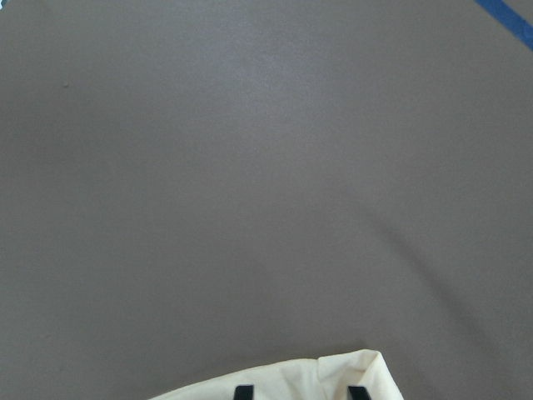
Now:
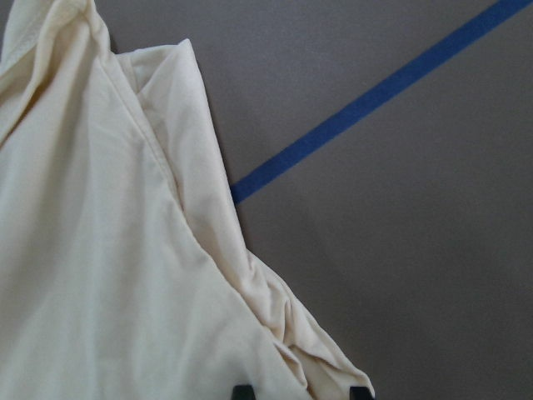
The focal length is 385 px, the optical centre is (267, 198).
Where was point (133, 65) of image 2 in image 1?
[321, 381]
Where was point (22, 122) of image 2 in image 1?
out of view
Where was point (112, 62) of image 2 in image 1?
[296, 377]
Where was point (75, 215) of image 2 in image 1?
out of view
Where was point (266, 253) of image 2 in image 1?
out of view
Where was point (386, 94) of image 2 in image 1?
out of view
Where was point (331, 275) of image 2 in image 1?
out of view
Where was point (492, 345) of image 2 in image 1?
out of view
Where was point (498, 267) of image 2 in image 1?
out of view
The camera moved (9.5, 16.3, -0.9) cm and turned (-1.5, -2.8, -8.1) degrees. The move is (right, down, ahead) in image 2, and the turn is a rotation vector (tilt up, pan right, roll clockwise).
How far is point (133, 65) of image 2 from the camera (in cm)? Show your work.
Match in image 1: (321, 381)
Lens distortion: small
Corrected for the turn = (321, 381) rotated by (1.5, 2.8, 8.1) degrees = (314, 377)
Shift in y = 377 - 65 = 312 px
Pixels from centre = 377 - 198 = 179 px
Depth = (focal length * move down - pixels from centre * move ahead) / shift = (385 * 16.3 - 179 * (-0.9)) / 312 = (6275.5 - (-161.1)) / 312 = 6436.6 / 312 = 20.6 cm
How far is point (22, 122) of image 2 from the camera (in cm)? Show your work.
Match in image 1: out of view, so can't triangulate
Depth ~ 21.2 cm
